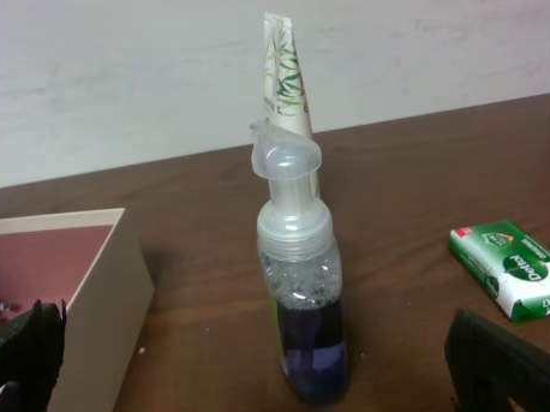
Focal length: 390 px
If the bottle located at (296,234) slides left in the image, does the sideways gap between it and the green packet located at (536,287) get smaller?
no
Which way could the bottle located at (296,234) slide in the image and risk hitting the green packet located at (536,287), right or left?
right
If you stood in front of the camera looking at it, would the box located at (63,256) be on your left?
no
